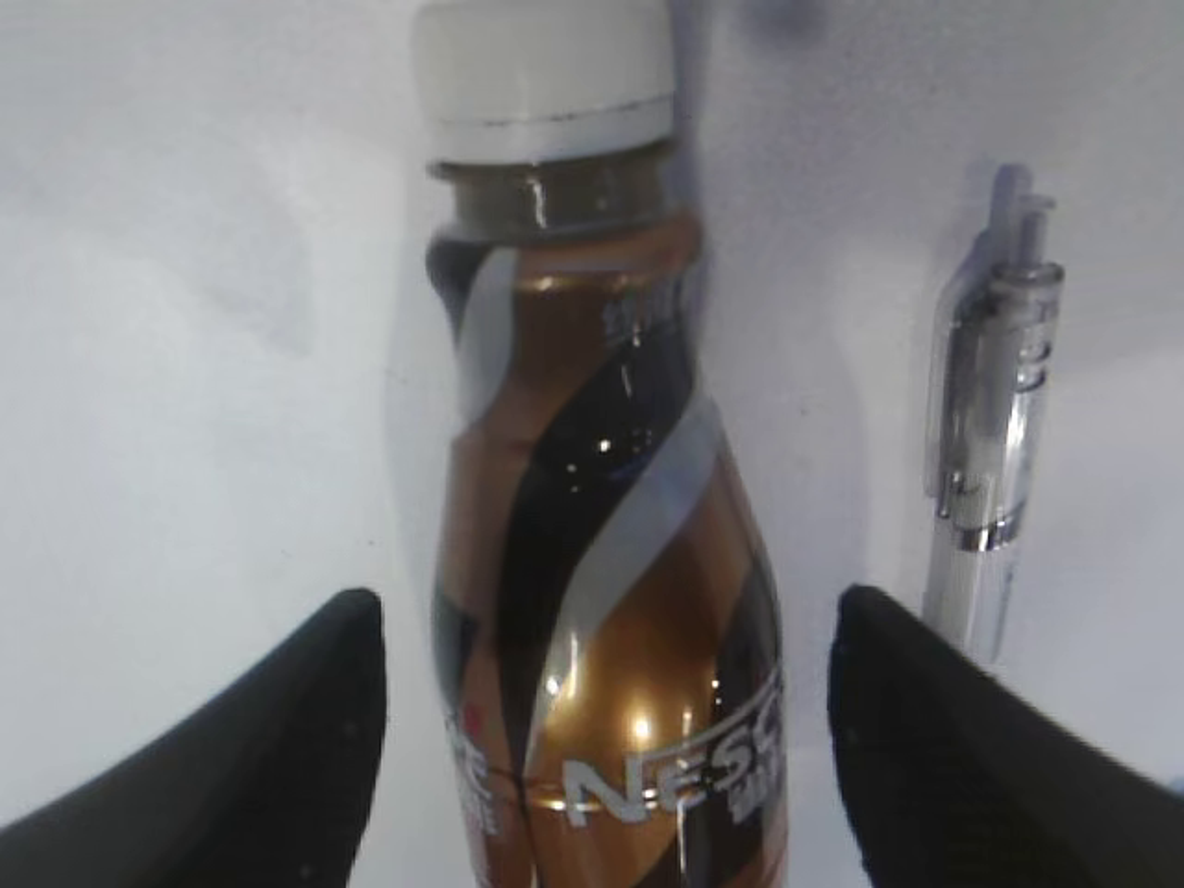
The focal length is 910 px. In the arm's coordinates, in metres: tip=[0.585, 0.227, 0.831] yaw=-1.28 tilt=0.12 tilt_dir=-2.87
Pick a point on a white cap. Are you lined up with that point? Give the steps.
White cap: at (528, 82)
Spot straight below the gripper: (610, 642)
Gap right in the picture: about -0.010 m
Gap up in the picture: about 0.069 m
Picture right, in the arm's axes = (cos(yaw), sin(yaw)) = (cos(-1.28), sin(-1.28)) = (0.287, -0.958)
Picture up, in the arm's axes = (-sin(yaw), cos(yaw)) = (0.958, 0.287)
Move = gap right * picture right + gap up * picture up = -0.010 * (0.287, -0.958) + 0.069 * (0.958, 0.287) = (0.063, 0.029) m
Target = tip + move = (0.585, 0.227) + (0.063, 0.029) = (0.648, 0.256) m
Length of the move = sqrt(0.063^2 + 0.029^2) = 0.069 m
Lined up (within 0.02 m)? 0.069 >= 0.02, so no
